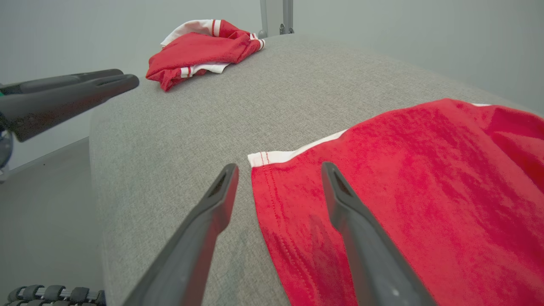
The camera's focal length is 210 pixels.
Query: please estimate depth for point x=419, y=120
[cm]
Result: 16 centimetres from the camera.
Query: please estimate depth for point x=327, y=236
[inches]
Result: It's roughly 5 inches from the lens.
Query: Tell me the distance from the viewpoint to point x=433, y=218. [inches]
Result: 5 inches or so.
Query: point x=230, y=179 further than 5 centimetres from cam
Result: Yes.
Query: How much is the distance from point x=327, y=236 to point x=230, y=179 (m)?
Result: Around 0.08 metres, point to point.
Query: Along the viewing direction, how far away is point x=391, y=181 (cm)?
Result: It's 15 centimetres away.
